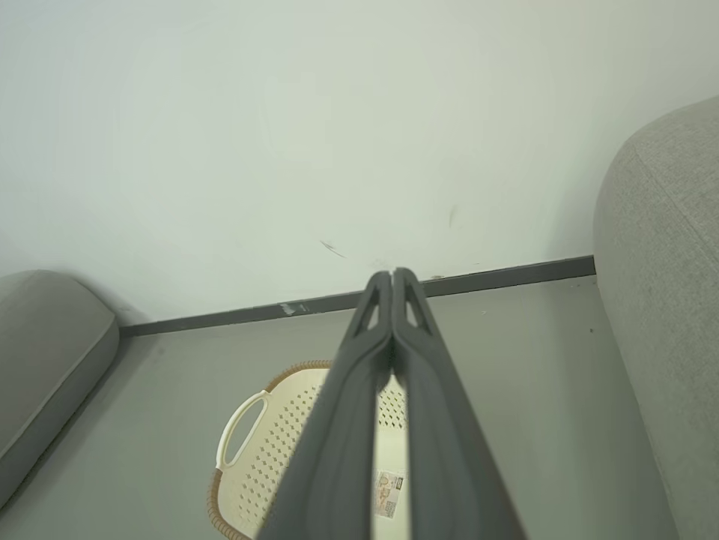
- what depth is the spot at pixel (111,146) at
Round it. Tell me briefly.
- The depth is 0.67 m.
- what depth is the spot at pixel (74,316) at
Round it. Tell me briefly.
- The depth is 0.93 m.
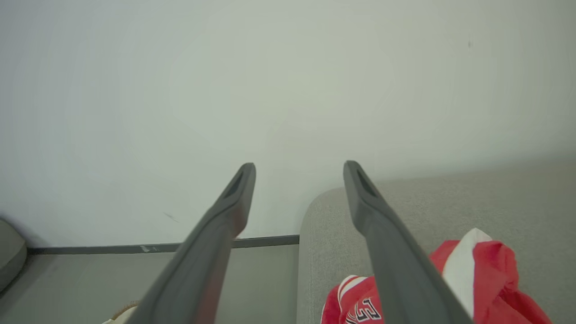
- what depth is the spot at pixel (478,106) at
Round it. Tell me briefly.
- The depth is 0.41 m.
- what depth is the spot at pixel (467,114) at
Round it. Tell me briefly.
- The depth is 0.42 m.
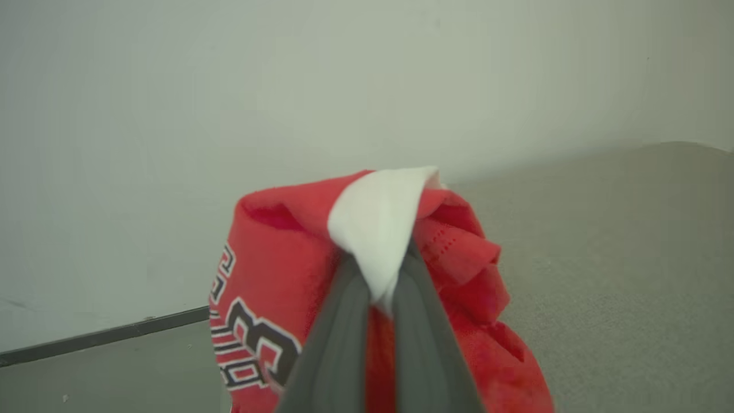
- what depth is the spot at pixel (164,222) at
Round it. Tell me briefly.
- The depth is 0.50 m.
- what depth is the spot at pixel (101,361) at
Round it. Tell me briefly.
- The depth is 0.54 m.
